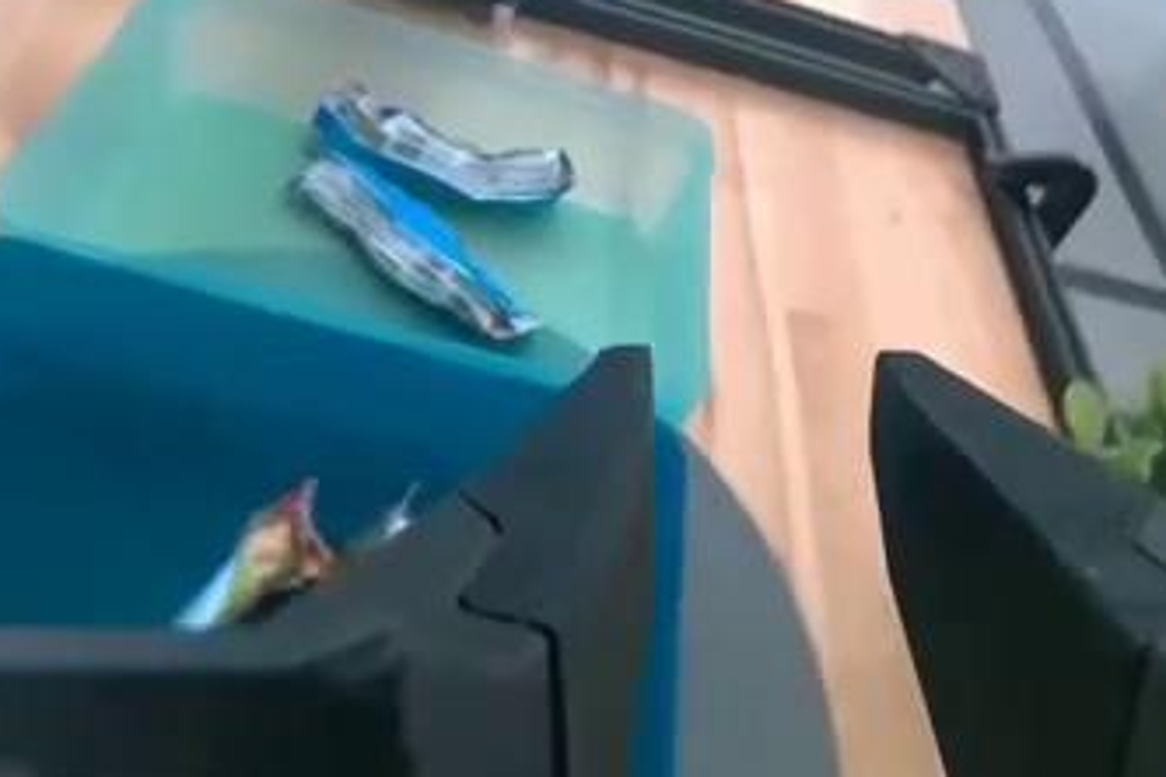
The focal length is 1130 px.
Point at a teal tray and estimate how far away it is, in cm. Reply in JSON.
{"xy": [145, 180], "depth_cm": 48.9}
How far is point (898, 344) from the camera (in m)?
0.58
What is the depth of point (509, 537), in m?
0.07
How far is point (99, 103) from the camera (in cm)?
43.1
